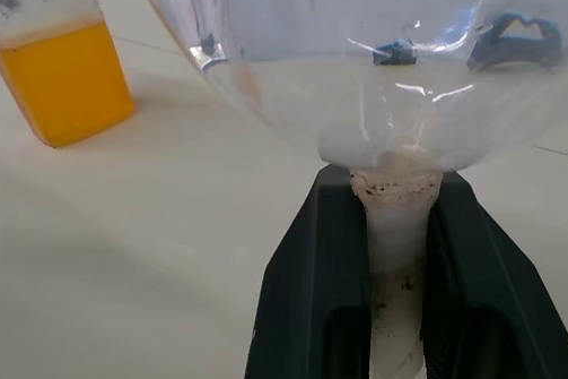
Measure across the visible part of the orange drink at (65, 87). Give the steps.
Real span: about 6.1 cm
Endpoints: (49, 38), (83, 139)
Span in pixels = sqrt((83 - 49)^2 + (139 - 38)^2) = 107 px
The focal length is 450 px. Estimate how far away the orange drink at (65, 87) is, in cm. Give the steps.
Distance = focal length * real span / span in pixels = 450 * 6.1 / 107 = 25.7 cm
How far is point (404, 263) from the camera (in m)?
0.070
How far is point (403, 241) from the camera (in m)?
0.070
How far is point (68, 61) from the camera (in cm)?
24.0
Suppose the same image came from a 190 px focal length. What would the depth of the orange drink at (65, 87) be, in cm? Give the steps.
Distance = focal length * real span / span in pixels = 190 * 6.1 / 107 = 10.8 cm
